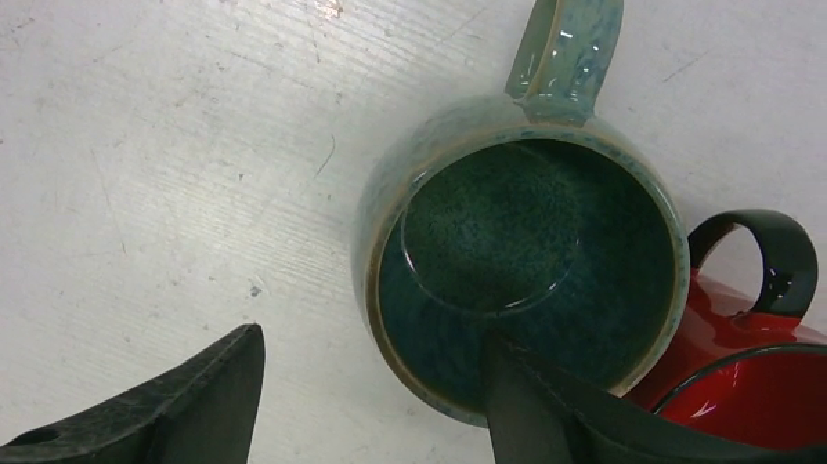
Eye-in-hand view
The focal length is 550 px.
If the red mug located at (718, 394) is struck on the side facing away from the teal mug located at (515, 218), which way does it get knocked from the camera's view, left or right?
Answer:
left
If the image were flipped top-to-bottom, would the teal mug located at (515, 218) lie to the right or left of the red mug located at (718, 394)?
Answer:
left
